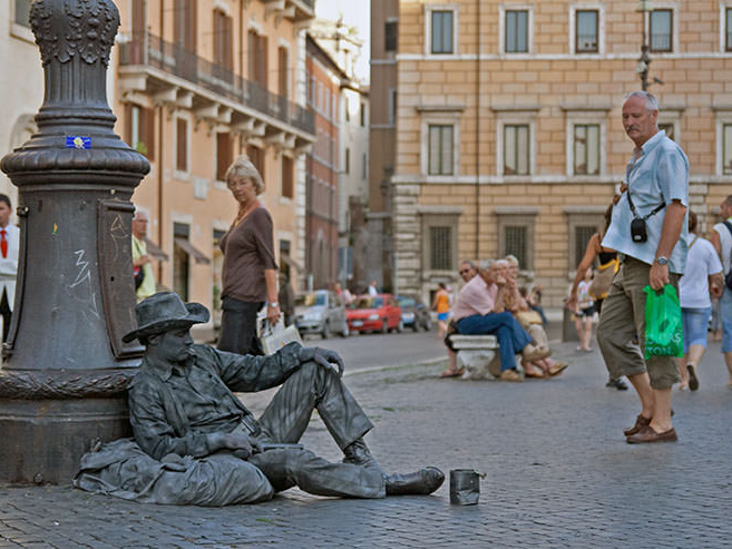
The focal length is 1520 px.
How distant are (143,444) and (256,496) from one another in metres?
0.61

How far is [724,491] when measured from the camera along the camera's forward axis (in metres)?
7.12

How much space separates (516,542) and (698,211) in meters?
50.5

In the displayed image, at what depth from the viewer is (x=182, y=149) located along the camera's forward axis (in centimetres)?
4237

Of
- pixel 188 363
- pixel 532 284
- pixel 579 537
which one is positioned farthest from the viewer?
pixel 532 284

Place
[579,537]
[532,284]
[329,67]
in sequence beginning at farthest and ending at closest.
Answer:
1. [329,67]
2. [532,284]
3. [579,537]

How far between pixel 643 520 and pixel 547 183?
1933 inches

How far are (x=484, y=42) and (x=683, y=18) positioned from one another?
7200mm

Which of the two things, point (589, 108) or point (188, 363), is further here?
point (589, 108)

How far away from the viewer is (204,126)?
43873mm

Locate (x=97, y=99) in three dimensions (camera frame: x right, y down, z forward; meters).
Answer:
(-1.30, -0.85, 7.36)

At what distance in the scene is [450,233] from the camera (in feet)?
181

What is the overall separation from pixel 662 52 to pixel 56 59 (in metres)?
49.2

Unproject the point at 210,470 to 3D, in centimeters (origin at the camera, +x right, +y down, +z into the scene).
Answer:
(-66, 83, 642)

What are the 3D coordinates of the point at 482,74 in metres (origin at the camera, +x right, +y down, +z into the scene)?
(4.23, -7.25, 54.78)

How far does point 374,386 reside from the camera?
606 inches

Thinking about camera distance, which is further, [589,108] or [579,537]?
[589,108]

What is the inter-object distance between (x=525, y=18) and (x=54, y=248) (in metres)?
49.1

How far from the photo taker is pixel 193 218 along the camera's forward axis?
43.2 m

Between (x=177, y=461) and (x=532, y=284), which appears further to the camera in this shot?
(x=532, y=284)

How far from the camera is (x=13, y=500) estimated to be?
6.49 metres

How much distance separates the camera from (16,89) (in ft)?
97.5

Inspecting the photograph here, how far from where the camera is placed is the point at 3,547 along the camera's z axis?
17.7 feet
